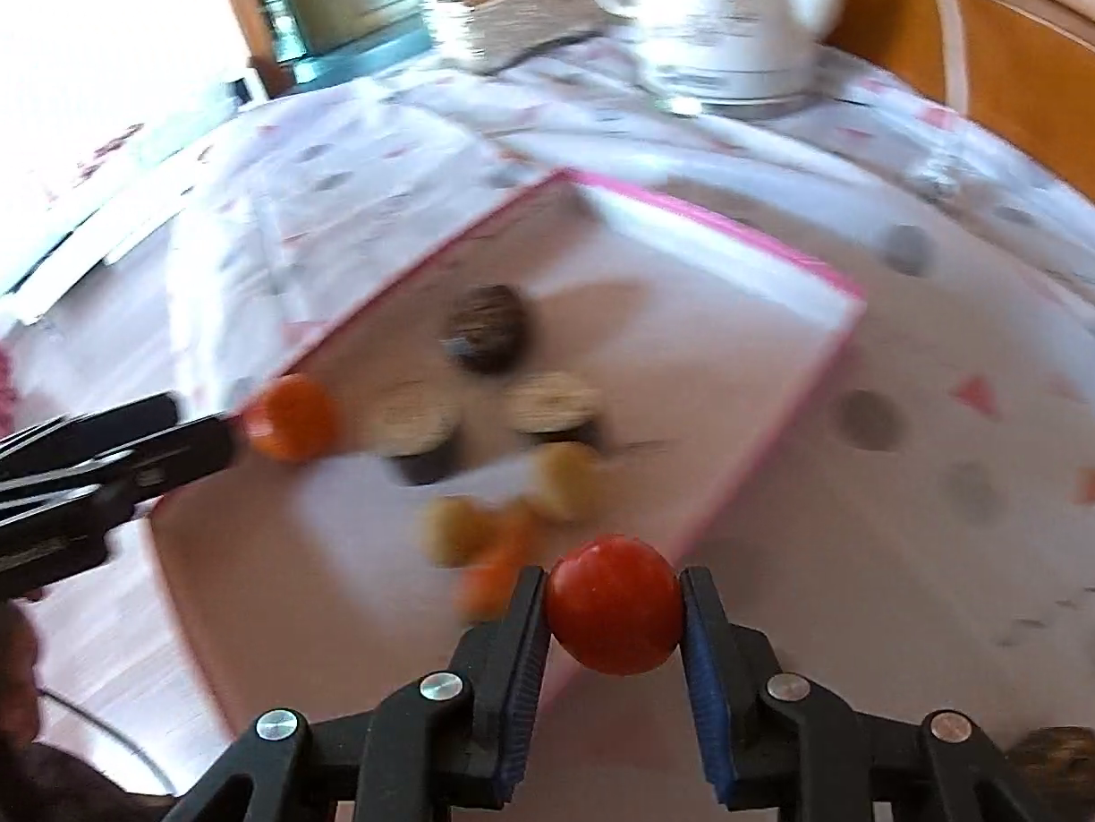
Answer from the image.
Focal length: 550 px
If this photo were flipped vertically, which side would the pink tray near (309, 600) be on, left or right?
left

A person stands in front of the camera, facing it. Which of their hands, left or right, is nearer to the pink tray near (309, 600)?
right

